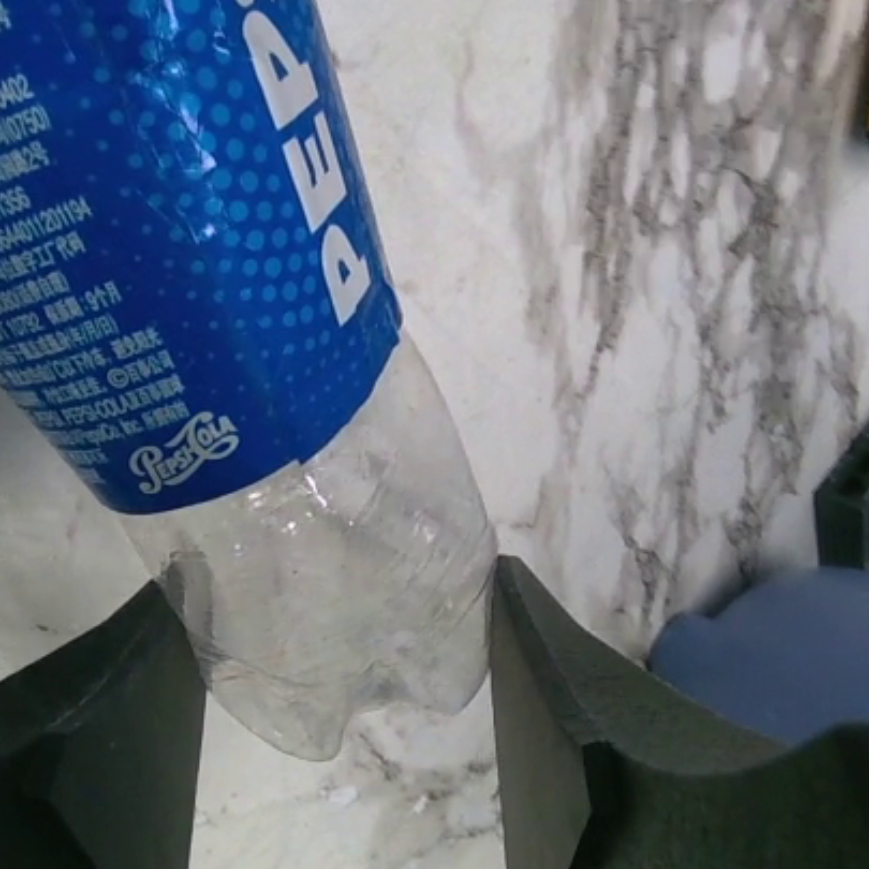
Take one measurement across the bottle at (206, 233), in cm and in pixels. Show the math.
Actual span ≈ 5.1 cm
Opposite edges: (3, 387), (349, 126)
Span in the image = √((349 - 3)² + (387 - 126)²) = 433 px
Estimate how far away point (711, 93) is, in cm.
25.7
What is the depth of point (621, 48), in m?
0.226
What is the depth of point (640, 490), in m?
0.315
